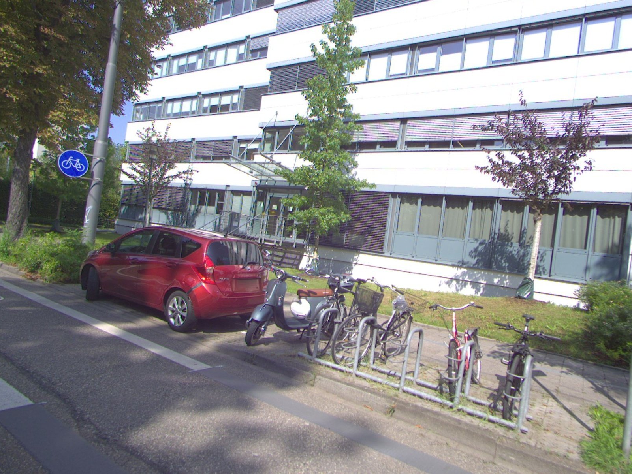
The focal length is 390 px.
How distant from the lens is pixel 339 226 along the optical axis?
15.7 m

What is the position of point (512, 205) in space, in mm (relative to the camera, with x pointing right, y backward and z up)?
(7212, -13892, 1098)

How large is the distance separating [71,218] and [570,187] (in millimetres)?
36481

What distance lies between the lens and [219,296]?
5894 mm

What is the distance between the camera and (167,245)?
6.89 meters

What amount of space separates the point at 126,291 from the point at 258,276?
2.29m

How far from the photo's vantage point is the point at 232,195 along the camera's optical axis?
24.8 m

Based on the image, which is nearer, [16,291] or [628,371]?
[628,371]

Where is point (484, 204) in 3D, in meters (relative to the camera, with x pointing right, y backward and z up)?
(6.42, -14.45, 1.21)

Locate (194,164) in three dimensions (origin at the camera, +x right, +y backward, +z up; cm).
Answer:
(-817, -2703, 471)

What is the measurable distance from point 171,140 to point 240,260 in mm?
24921

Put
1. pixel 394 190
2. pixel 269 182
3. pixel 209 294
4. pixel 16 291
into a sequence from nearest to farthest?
pixel 209 294 < pixel 16 291 < pixel 394 190 < pixel 269 182

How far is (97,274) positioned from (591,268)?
13.8 metres

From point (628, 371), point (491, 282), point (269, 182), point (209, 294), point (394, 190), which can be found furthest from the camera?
point (269, 182)

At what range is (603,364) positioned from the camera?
22.0 ft

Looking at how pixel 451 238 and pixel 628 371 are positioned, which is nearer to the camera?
pixel 628 371

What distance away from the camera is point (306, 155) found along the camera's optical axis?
14.5m

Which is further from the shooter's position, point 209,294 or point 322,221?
point 322,221

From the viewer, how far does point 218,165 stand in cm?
2560

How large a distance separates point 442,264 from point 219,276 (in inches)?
432

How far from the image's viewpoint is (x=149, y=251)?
6.77m

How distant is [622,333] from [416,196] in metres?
9.67

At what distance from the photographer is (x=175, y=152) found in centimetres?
2842
